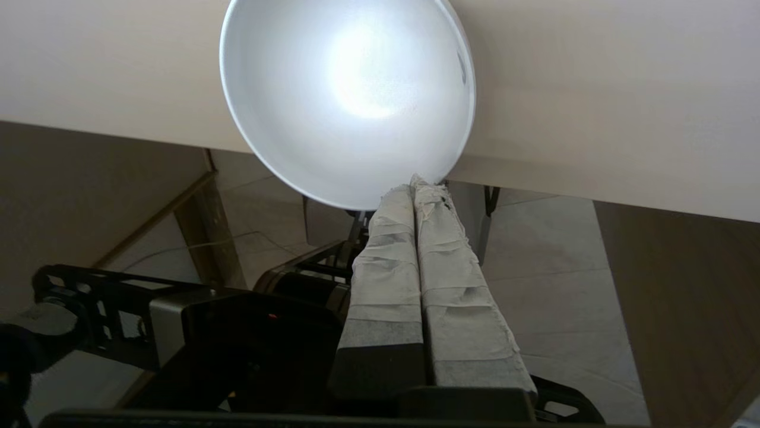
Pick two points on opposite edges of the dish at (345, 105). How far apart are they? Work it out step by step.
Real size ≈ 11.2 cm
Edges: (228, 105), (475, 105)
Size in pixels = 475 − 228 = 247 px
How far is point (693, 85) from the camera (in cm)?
17.8
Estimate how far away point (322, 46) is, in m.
0.192
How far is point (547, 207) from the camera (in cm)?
127.2
